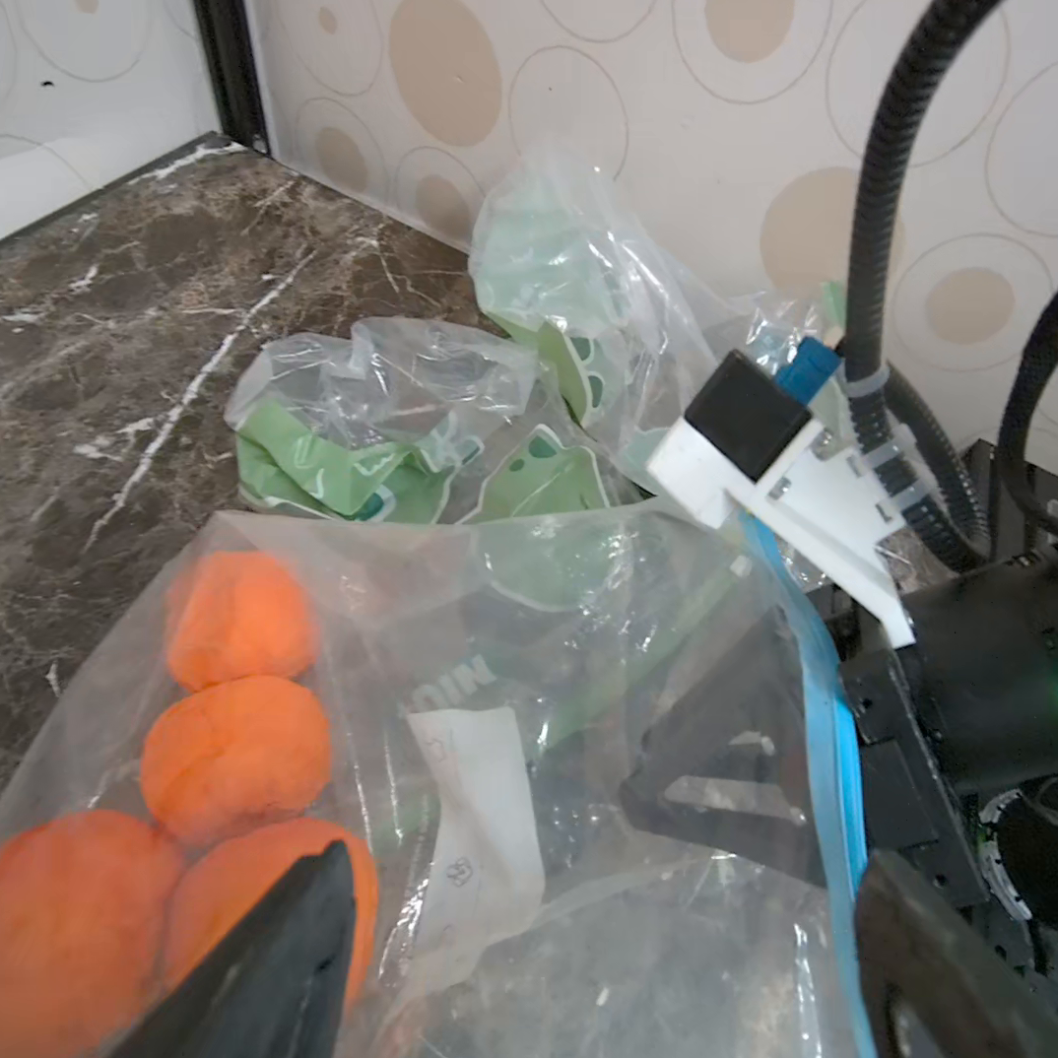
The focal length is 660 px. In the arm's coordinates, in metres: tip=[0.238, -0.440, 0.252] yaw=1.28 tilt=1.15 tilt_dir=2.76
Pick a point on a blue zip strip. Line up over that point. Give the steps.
Blue zip strip: pixel (824, 744)
Spot straight below the gripper: (493, 1010)
Gap right in the image ~ 0.072 m
Gap up in the image ~ 0.045 m
Image right, in the arm's axes = (cos(yaw), sin(yaw)) = (cos(1.28), sin(1.28)) = (0.287, 0.958)
Image up, in the arm's axes = (-sin(yaw), cos(yaw)) = (-0.958, 0.287)
Move = gap right * image right + gap up * image up = 0.072 * (0.287, 0.958) + 0.045 * (-0.958, 0.287) = (-0.022, 0.082) m
Target = tip + move = (0.238, -0.440) + (-0.022, 0.082) = (0.216, -0.358) m
Distance to move = sqrt((-0.022)**2 + 0.082**2) = 0.085 m
Already lined up (within 0.02 m)? 0.085 >= 0.02, so no
